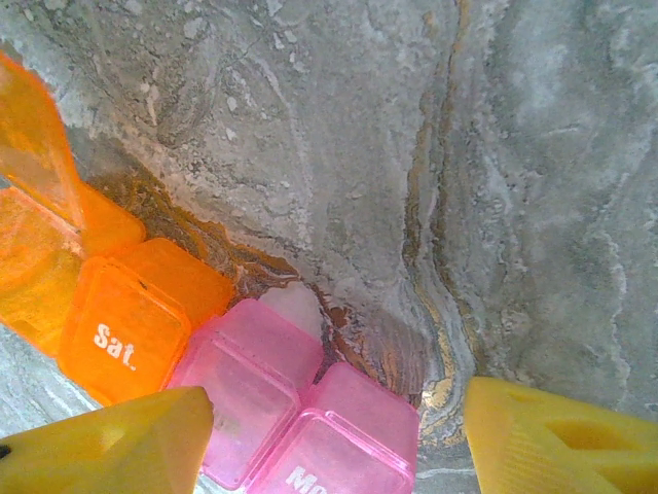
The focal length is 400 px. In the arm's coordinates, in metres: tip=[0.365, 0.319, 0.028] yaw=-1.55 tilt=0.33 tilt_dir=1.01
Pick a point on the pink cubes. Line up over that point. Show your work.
Pink cubes: at (257, 376)
Spot straight below the gripper: (334, 399)
Offset right in the image: about -0.015 m
Offset up in the image: about 0.010 m
Image right, in the arm's axes = (cos(yaw), sin(yaw)) = (cos(-1.55), sin(-1.55)) = (0.021, -1.000)
Image up, in the arm's axes = (-sin(yaw), cos(yaw)) = (1.000, 0.021)
Move = offset right * image right + offset up * image up = -0.015 * (0.021, -1.000) + 0.010 * (1.000, 0.021) = (0.010, 0.015) m
Goal = tip + move = (0.365, 0.319) + (0.010, 0.015) = (0.375, 0.334) m
Length of the move = sqrt(0.010^2 + 0.015^2) = 0.018 m
Lined up before the move (within 0.02 m)? 0.018 < 0.02, so yes
